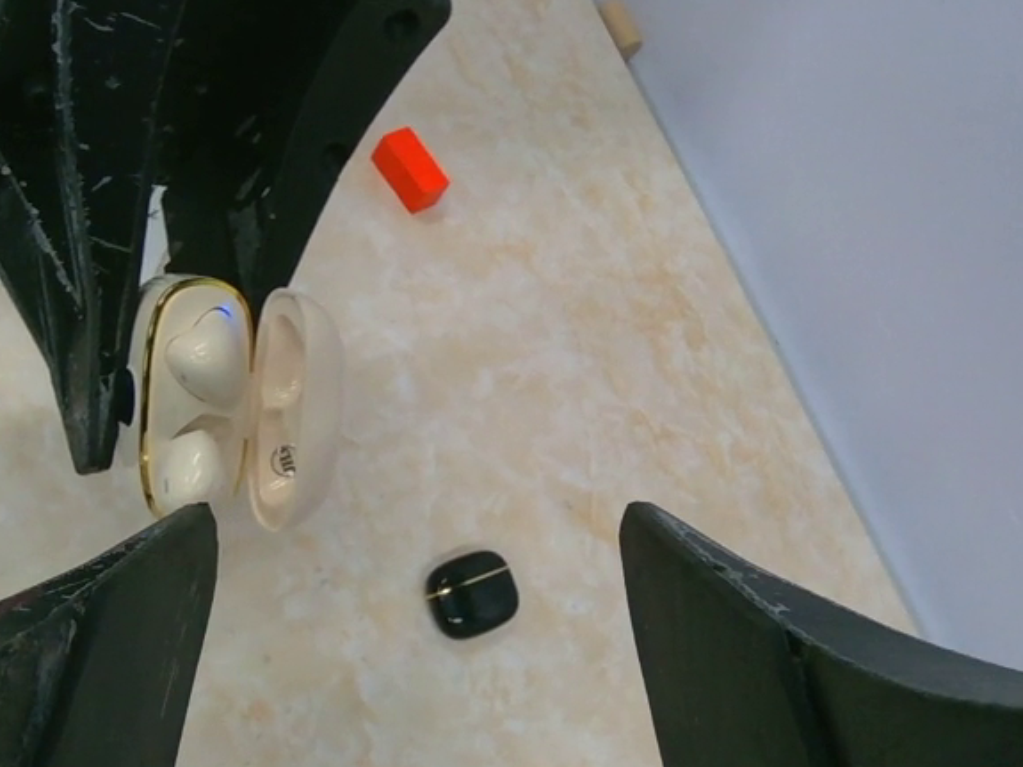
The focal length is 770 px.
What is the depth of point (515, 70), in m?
0.632
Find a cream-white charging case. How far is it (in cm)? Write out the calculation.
Pixel: (232, 427)
Edge pixels: (136, 391), (341, 417)
Apparent size = √((341 - 136)² + (417 - 391)²) = 207 px
True size ≈ 4.2 cm
Distance from the camera = focal length × true size / apparent size = 770 × 4.2 / 207 = 15.6 cm
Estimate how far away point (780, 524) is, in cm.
58.1
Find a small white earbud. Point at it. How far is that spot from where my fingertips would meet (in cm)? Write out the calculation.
Where the fingertips would meet: at (419, 521), depth ≈ 14.9 cm
Small white earbud: at (205, 351), depth ≈ 15.3 cm
Forward = object depth - fingertip depth = 15.3 - 14.9 = 0.4 cm
Right of the fingertips ≈ -4.3 cm
Down from the fingertips ≈ -3.3 cm
Straight-line distance = √(forward² + right² + down²) = √(0.4² + (-4.3)² + (-3.3)²) = 5.4 cm
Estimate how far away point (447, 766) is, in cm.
41.1
